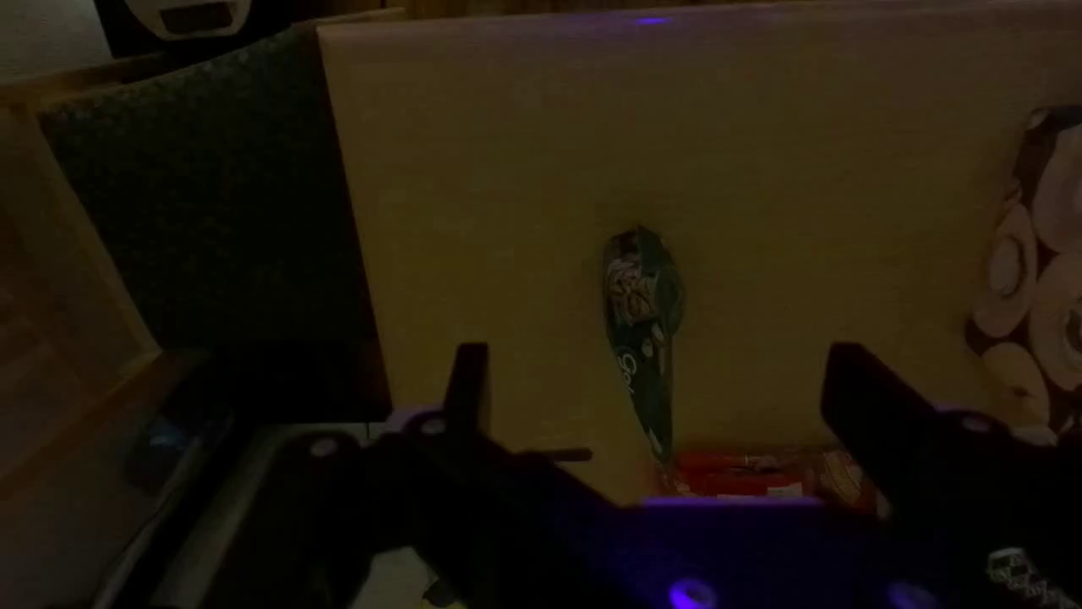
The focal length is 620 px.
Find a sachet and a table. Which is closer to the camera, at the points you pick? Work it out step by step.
Sachet: at (640, 338), depth ≈ 44.8 cm
Table: at (508, 153), depth ≈ 50.7 cm
Depths: 44.8 < 50.7
Closer to the camera: sachet
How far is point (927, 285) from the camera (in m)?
0.54
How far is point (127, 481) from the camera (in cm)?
106.2
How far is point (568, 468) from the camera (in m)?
0.65
